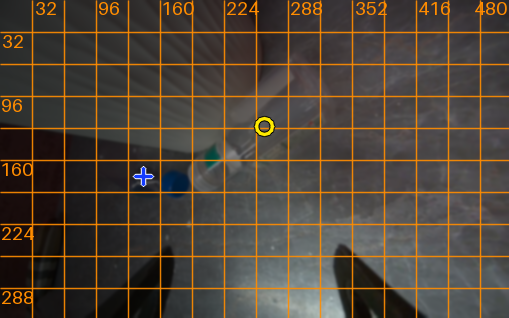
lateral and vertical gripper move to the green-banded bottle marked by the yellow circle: 1.3 cm right / 3.8 cm up
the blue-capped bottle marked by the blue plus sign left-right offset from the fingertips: 13.3 cm left
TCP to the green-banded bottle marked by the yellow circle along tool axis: 8.7 cm
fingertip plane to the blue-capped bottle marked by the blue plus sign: 12.9 cm
